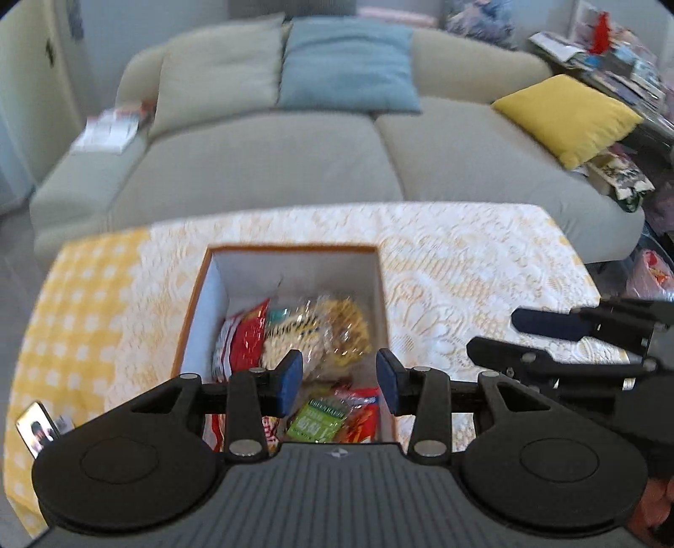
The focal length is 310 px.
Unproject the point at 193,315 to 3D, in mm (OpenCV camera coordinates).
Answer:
(-163, 38, 329)

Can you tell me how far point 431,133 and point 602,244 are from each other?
0.716 meters

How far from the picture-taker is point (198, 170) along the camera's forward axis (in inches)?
26.92

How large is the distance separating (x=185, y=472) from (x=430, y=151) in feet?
2.732

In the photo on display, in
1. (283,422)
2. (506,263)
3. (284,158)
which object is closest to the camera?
(283,422)

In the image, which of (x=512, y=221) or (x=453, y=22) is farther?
(x=453, y=22)

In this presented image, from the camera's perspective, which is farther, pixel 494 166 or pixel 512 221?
pixel 494 166

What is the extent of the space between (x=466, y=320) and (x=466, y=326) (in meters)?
0.012

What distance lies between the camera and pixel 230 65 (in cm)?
78.7

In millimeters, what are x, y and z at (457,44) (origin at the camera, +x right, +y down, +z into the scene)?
(482, -960, 938)

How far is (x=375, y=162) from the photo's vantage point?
0.715 meters

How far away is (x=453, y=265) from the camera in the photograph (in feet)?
1.691

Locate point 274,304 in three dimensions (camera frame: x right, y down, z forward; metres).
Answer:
(-0.092, 0.032, 0.447)

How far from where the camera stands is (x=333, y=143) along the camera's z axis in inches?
29.22

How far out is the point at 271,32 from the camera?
2.668 ft

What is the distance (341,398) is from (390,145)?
2.221ft

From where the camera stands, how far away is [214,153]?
0.718m

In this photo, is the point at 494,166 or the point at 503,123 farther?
the point at 503,123

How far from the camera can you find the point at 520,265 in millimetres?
521

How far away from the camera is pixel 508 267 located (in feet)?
1.696

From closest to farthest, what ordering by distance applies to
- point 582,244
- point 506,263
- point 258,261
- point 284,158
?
1. point 258,261
2. point 506,263
3. point 284,158
4. point 582,244

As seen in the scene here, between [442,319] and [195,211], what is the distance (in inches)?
20.60

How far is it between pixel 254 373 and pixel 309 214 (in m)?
0.503
